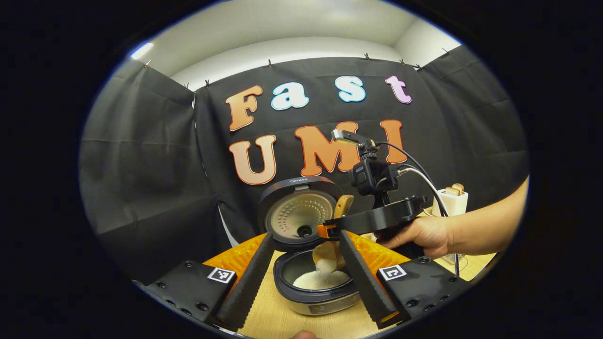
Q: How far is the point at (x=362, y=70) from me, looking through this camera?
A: 719 mm
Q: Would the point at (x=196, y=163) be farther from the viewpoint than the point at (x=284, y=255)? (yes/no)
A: yes
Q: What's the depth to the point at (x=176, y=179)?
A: 636 mm
